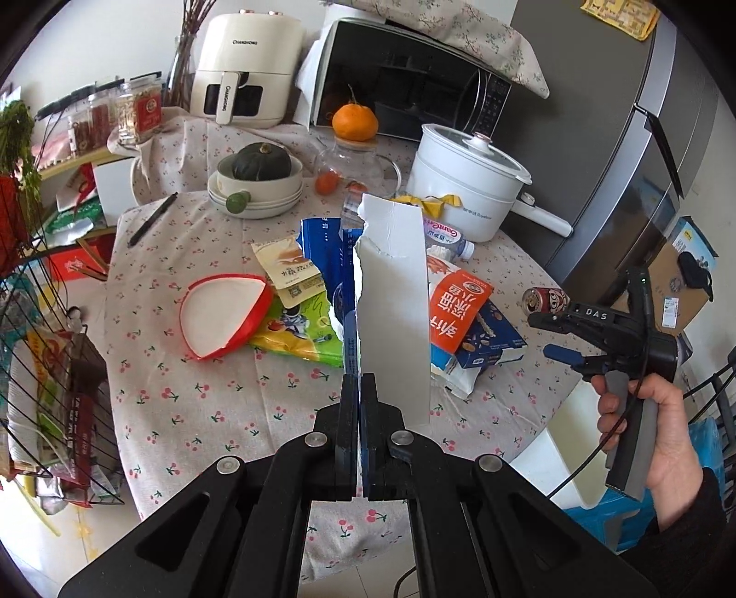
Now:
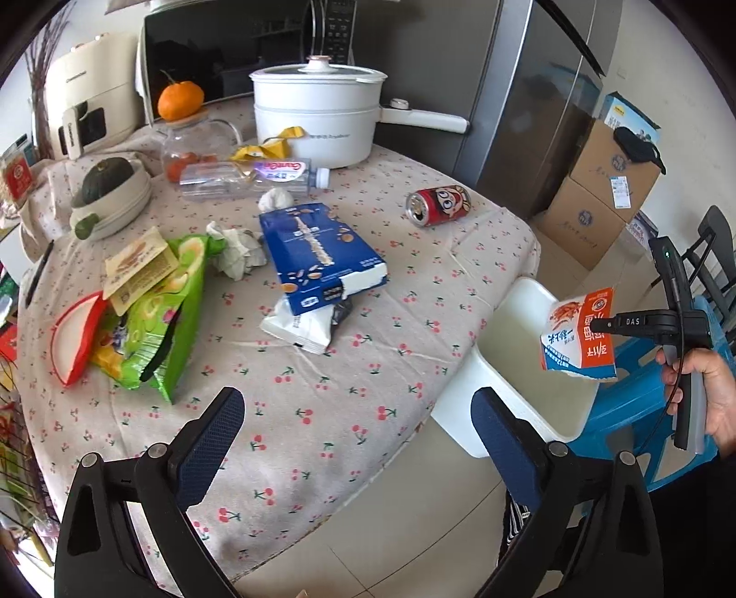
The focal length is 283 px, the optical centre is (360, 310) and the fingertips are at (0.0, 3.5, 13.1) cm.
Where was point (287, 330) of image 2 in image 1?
[442, 375]
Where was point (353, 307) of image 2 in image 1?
[485, 370]
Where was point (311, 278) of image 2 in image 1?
[483, 344]
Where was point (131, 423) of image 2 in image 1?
[285, 419]
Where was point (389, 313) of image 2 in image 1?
[506, 381]
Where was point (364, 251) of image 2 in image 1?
[512, 331]
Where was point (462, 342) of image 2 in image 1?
[547, 415]
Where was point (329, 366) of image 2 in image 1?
[466, 411]
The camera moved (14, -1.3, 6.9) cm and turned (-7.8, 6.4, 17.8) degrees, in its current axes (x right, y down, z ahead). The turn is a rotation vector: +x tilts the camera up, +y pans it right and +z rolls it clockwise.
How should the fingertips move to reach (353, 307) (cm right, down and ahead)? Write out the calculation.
In image 1: (485, 370)
Lens distortion: too large to triangulate
Depth by eye ≈ 29.2 cm
Right of the camera = (x - centre x) × depth / focal length = (353 - 360) × 29.2 / 283 = -0.7 cm
Down from the camera = (y - centre y) × depth / focal length = (307 - 310) × 29.2 / 283 = -0.3 cm
Offset = (right, down, depth) - fingertips = (-0.7, -0.3, 29.2) - (0.0, 3.5, 13.1) = (-0.7, -3.8, 16.1) cm
Between the fingers? no
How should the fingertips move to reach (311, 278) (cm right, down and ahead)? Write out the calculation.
In image 1: (483, 344)
Lens distortion: too large to triangulate
Depth by eye ≈ 23.5 cm
Right of the camera = (x - centre x) × depth / focal length = (311 - 360) × 23.5 / 283 = -4.1 cm
Down from the camera = (y - centre y) × depth / focal length = (278 - 310) × 23.5 / 283 = -2.7 cm
Offset = (right, down, depth) - fingertips = (-4.1, -2.7, 23.5) - (0.0, 3.5, 13.1) = (-4.1, -6.2, 10.4) cm
Between the fingers? no
